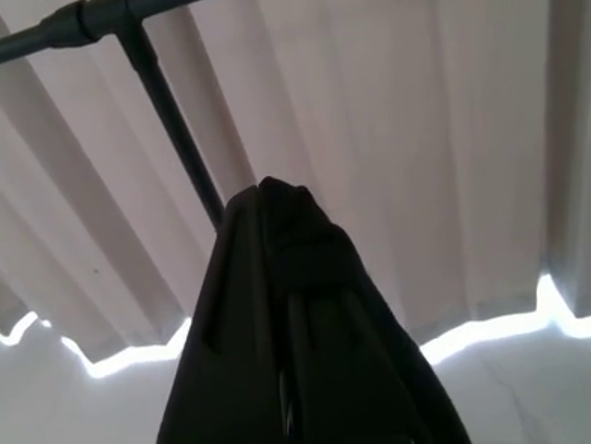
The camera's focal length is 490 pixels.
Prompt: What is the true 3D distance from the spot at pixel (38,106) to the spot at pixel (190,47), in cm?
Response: About 34.0 centimetres apart.

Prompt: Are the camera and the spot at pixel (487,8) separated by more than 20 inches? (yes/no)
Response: yes

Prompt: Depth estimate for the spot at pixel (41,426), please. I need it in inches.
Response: The depth is 55.2 inches.

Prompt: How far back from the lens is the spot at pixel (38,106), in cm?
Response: Depth: 90.2 centimetres.

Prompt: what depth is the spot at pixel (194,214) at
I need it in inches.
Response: Somewhere near 42.2 inches.

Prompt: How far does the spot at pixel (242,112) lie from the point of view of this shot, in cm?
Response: Its depth is about 88.9 centimetres.

